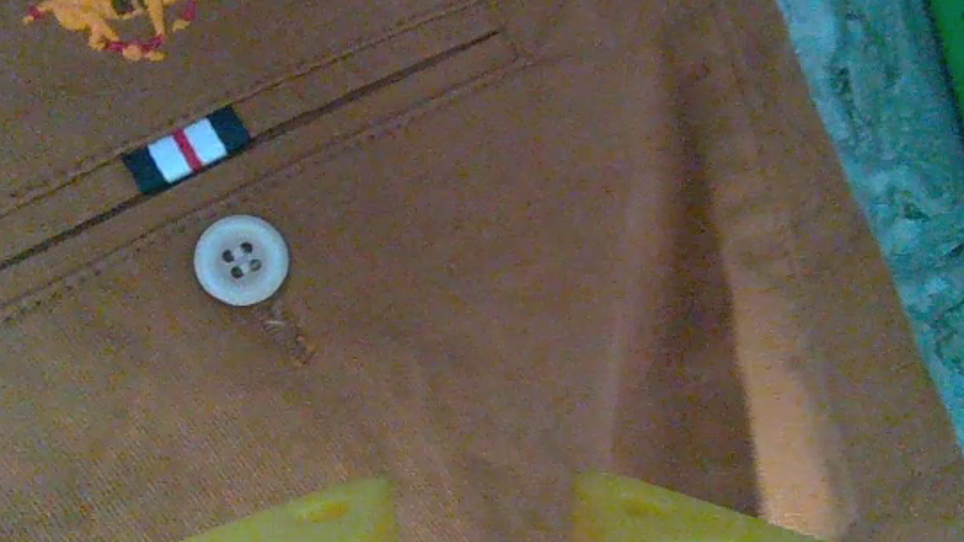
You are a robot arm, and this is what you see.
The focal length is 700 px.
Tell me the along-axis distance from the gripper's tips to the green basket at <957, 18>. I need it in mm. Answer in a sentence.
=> Measured along the approach axis, the fingertips are short of the green basket at <957, 18> by 152 millimeters.
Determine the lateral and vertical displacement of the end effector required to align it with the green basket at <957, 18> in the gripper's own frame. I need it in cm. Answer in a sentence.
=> The in-plane displacement from the gripper axis to the green basket at <957, 18> amounts to 14.6 centimeters right and 4.5 centimeters up.
